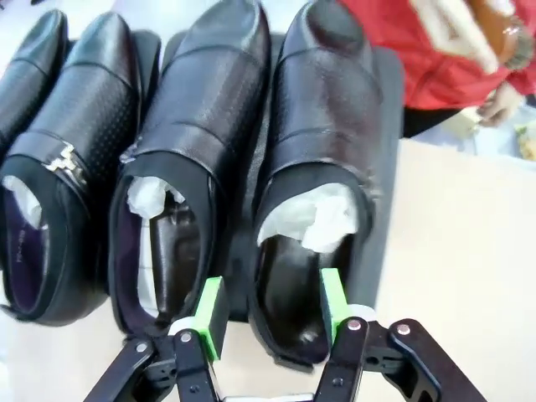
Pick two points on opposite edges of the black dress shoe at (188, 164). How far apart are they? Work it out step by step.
Actual size ≈ 6.3 cm
Edges: (131, 147), (234, 179)
Apparent size = √((234 − 131)² + (179 − 147)²) = 108 px
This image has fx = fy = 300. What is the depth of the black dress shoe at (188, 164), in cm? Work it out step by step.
Distance from the camera = focal length × actual size / apparent size = 300 × 6.3 / 108 = 17.5 cm
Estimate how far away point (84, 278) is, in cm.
19.0
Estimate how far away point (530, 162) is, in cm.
116.6
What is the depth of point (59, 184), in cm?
16.3
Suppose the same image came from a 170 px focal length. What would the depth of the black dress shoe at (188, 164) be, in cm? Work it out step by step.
Distance from the camera = focal length × actual size / apparent size = 170 × 6.3 / 108 = 9.9 cm
